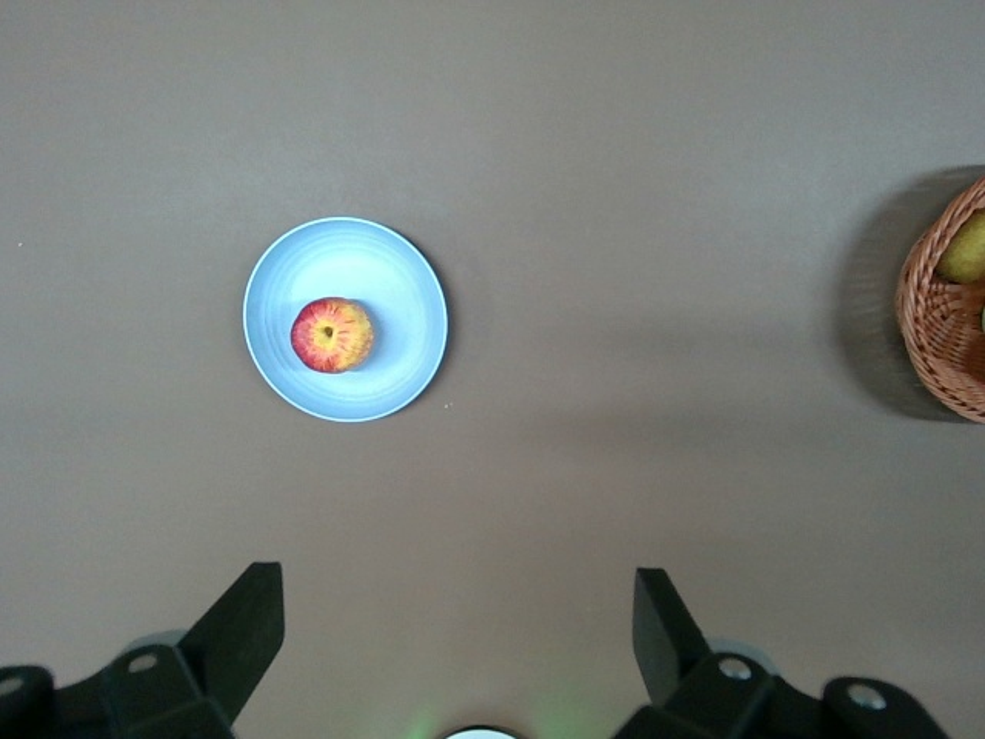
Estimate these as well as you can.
Relative to my fingers, the apple at (333,330) is on my left.
Counting only the direction the gripper points, the apple at (333,330) is ahead of the jaw tips by 37.7 cm.
In this camera frame, the fingers aim at the apple at (333,330) once they move up.
